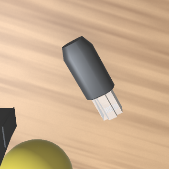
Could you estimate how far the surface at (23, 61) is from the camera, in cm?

Somewhere near 16.4 cm.

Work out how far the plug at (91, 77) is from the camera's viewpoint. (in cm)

I'd estimate 15.1 cm.

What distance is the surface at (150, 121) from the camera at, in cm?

17.1 cm, roughly.

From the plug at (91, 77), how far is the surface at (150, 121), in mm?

47 mm

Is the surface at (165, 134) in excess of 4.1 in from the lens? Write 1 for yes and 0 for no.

1

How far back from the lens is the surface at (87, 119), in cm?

The surface at (87, 119) sits about 17.4 cm away.

